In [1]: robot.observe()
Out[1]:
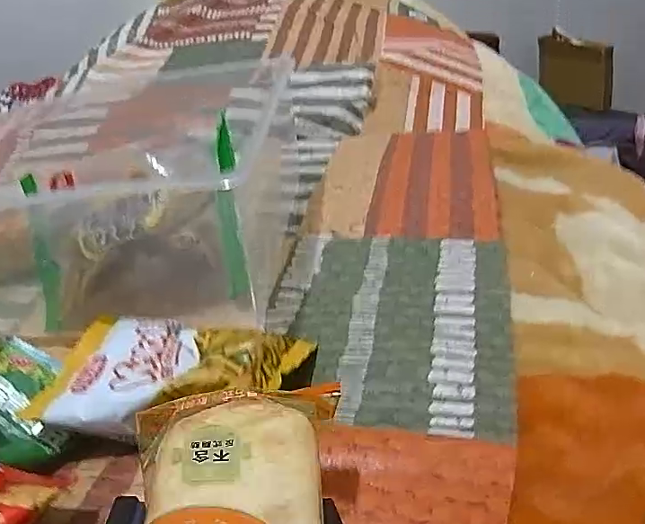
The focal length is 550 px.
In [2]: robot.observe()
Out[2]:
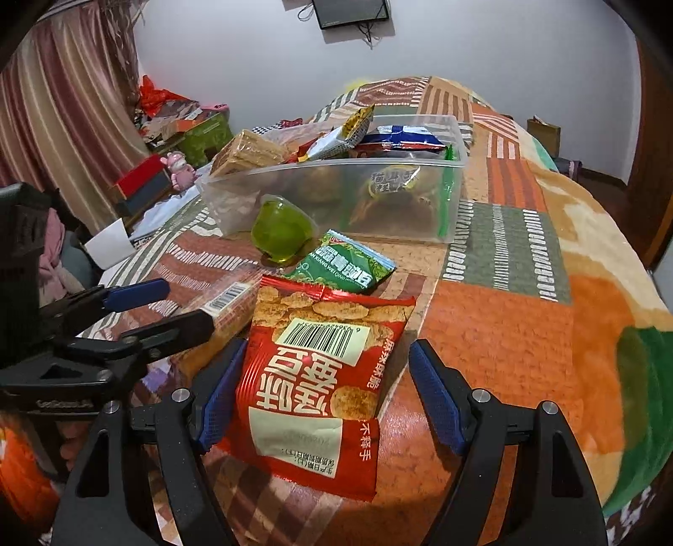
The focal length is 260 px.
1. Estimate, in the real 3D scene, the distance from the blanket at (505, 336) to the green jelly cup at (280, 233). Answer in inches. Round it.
7 in
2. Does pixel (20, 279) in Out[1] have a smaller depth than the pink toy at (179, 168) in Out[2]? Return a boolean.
True
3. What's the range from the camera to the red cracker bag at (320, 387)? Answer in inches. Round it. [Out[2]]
4 in
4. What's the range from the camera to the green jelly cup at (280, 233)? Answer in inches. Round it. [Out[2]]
8 in
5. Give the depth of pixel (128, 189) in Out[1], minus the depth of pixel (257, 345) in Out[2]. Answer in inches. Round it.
3 in
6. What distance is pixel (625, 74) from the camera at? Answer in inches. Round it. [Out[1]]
64 in
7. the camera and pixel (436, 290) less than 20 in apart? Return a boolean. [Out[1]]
True
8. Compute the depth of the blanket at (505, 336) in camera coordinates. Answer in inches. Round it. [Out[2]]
5 in
